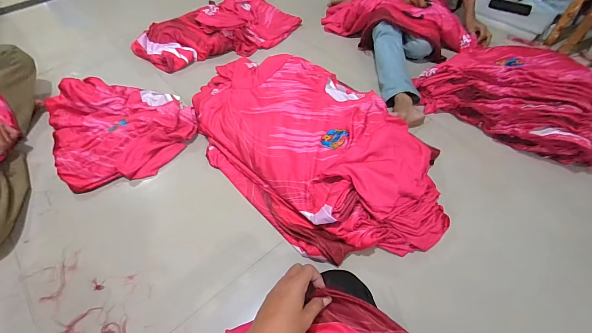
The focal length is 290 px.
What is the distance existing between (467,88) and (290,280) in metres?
0.839

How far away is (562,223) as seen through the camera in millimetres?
1010

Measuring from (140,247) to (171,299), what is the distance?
0.503ft

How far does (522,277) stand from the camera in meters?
1.167

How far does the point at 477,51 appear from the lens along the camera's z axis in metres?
1.135

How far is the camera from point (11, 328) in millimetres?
637

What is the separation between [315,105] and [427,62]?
62.9 centimetres

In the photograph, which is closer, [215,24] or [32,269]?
[32,269]

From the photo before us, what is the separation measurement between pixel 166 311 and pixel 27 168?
0.657 m

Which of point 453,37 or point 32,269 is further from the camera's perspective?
point 453,37

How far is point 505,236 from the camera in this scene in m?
1.158

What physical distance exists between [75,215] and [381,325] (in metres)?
0.806

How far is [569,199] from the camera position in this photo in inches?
39.15

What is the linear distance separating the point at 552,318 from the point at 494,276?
0.227 metres

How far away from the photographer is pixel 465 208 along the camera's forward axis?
117.0 cm

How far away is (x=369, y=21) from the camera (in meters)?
1.242

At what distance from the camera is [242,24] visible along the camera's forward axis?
1299 millimetres

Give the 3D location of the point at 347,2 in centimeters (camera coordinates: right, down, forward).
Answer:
(23.5, -74.1, 132.7)

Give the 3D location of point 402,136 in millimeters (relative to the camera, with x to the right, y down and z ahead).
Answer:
(285, -80, 783)

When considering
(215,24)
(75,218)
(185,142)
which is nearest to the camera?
(75,218)

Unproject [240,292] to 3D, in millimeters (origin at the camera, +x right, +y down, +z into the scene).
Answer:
(-132, 300, 696)

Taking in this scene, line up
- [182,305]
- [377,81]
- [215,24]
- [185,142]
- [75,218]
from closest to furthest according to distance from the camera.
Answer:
[182,305] < [75,218] < [185,142] < [377,81] < [215,24]

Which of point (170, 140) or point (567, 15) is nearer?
point (170, 140)
